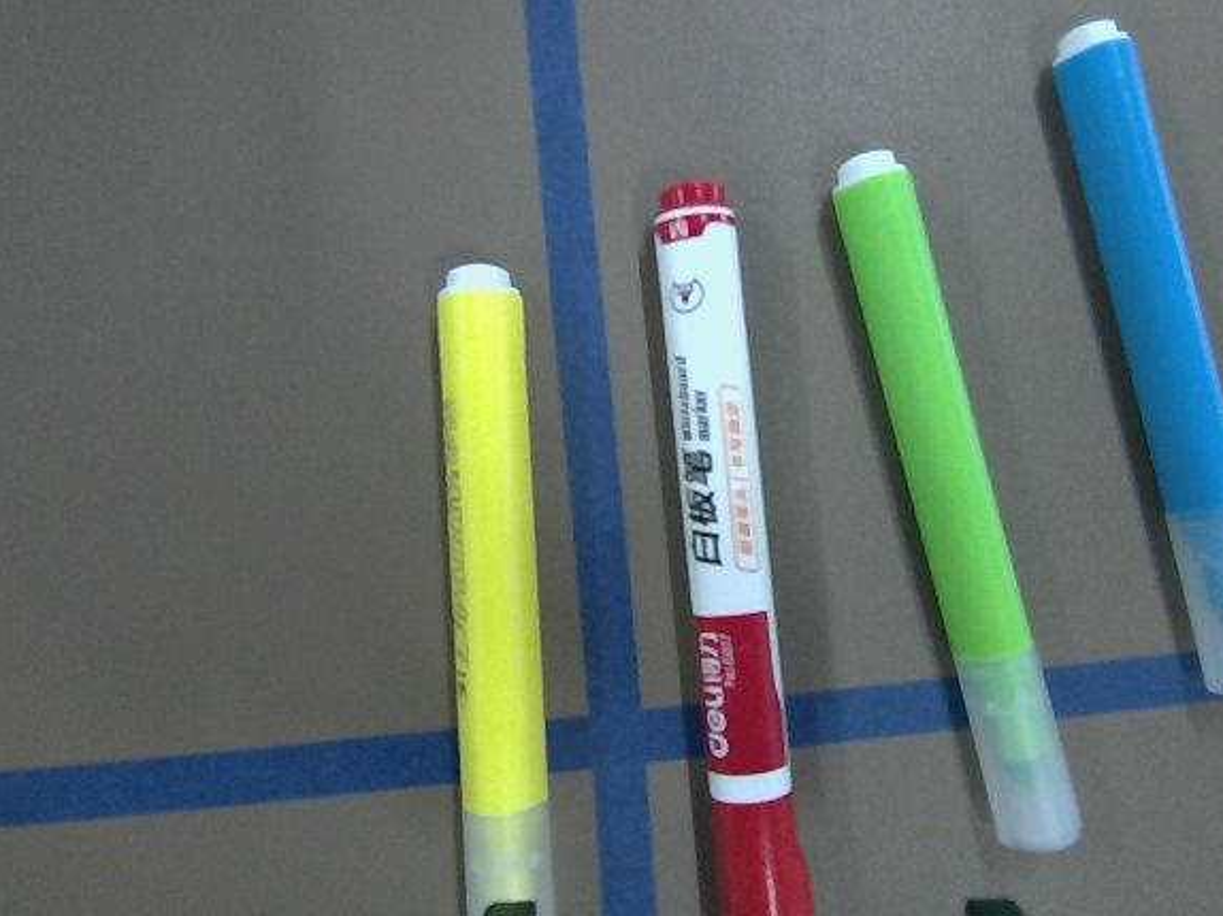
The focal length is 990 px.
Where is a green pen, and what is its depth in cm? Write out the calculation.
Location: (944, 514)
Edges: (860, 154), (1046, 850)
Size in the image = sqrt((1046 - 860)^2 + (850 - 154)^2) = 720 px
Real size: about 13.4 cm
Distance = focal length * real size / size in the image = 990 * 13.4 / 720 = 18.4 cm
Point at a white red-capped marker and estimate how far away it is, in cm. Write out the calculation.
Location: (723, 557)
Edges: (686, 555), (769, 546)
Size in the image = sqrt((769 - 686)^2 + (555 - 546)^2) = 83 px
Real size: about 1.5 cm
Distance = focal length * real size / size in the image = 990 * 1.5 / 83 = 17.9 cm
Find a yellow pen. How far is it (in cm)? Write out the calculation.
Location: (493, 574)
Edges: (451, 592), (538, 588)
Size in the image = sqrt((538 - 451)^2 + (592 - 588)^2) = 87 px
Real size: about 1.6 cm
Distance = focal length * real size / size in the image = 990 * 1.6 / 87 = 18.2 cm
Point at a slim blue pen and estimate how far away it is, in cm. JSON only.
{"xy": [1166, 344], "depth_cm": 19.0}
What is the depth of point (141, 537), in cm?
18.6
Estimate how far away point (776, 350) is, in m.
0.197
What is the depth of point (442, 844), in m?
0.185
